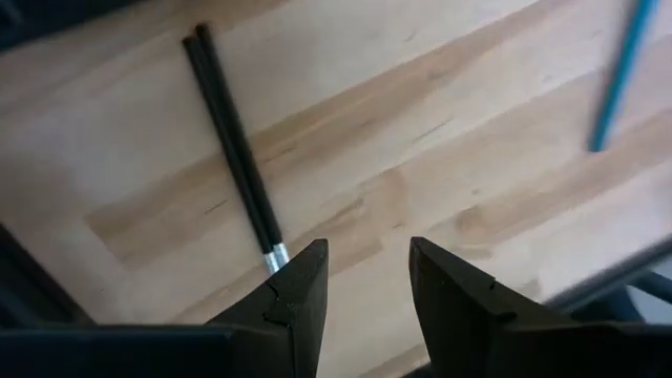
1. Between the surface at (365, 238) and the thin black-handled paintbrush seen at (233, 148), which is nearer the lens?
A. the surface at (365, 238) B. the thin black-handled paintbrush seen at (233, 148)
B
2. The surface at (375, 44) or the surface at (599, 174): which one is farther away from the camera?
A. the surface at (375, 44) B. the surface at (599, 174)
B
3. How far away from the viewer does the surface at (336, 182) sit?
A. 176 millimeters B. 503 millimeters C. 355 millimeters D. 250 millimeters
A
4. camera to the surface at (137, 95) distance pls
A. 145 millimeters B. 527 millimeters C. 1003 millimeters D. 277 millimeters
A
5. I'm wondering how far the thin black-handled paintbrush seen at (233, 148) is from the surface at (137, 95).
A. 46 millimeters B. 90 millimeters
A
6. Find the real distance, not the image one, between the surface at (375, 44) and the surface at (362, 268).
A. 62 millimeters B. 120 millimeters
B
7. Check whether the distance from the camera to the surface at (425, 207) exceeds 300 millimeters.
A. No B. Yes
A
8. Give me the range from the camera to the surface at (362, 268).
A. 197 millimeters B. 298 millimeters
A
